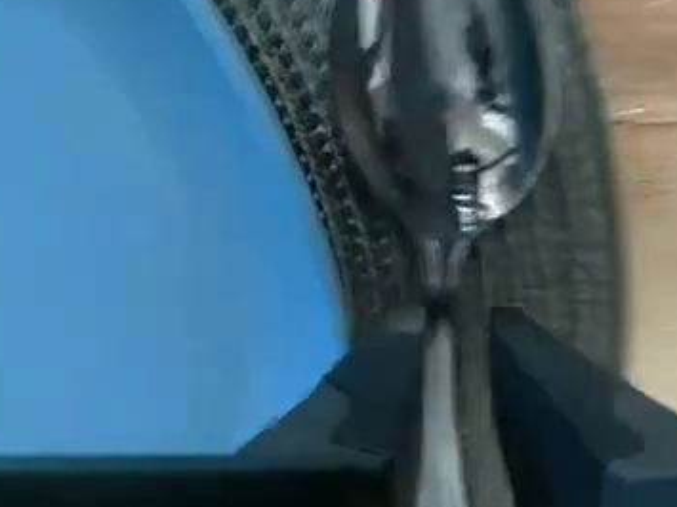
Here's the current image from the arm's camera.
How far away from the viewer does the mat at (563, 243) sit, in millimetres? 98 millimetres
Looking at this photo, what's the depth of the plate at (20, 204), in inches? 5.4 inches
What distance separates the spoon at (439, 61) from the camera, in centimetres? 8.3 centimetres
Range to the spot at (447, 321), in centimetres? 10.3 centimetres
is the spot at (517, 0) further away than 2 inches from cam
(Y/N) Y
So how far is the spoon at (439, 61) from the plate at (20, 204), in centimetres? 9.8 centimetres
